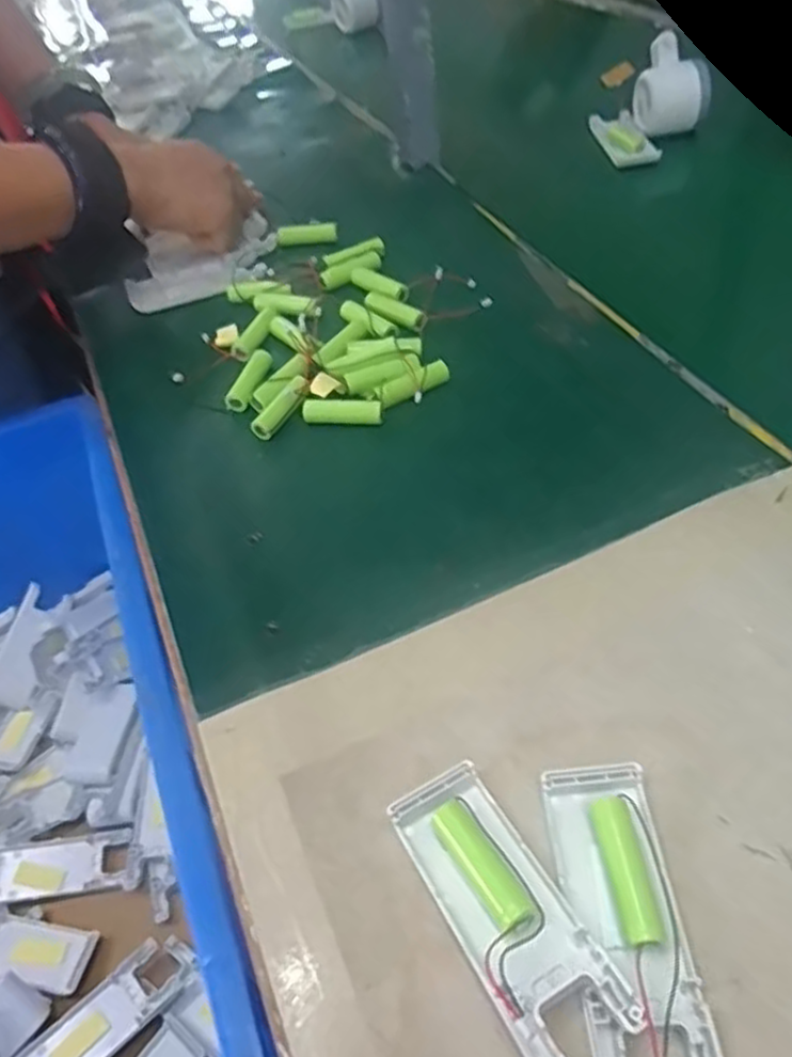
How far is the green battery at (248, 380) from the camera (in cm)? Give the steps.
Edges: (266, 350), (231, 411)
Actual size ≈ 4.5 cm
Apparent size = √((266 − 231)² + (411 − 350)²) = 70 px
Focal length ≈ 740 px
Depth = focal length × actual size ÷ apparent size = 740 × 4.5 ÷ 70 = 47.6 cm
